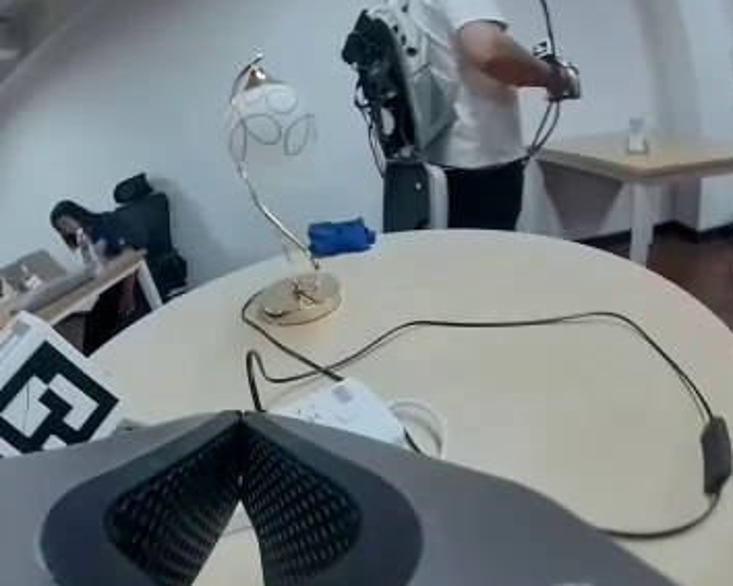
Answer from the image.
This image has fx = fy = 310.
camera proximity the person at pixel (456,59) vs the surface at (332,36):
person at pixel (456,59)
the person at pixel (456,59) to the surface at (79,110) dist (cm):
233.7
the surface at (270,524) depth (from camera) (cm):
8.7
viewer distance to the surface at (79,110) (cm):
131.8
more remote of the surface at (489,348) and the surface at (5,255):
surface at (5,255)
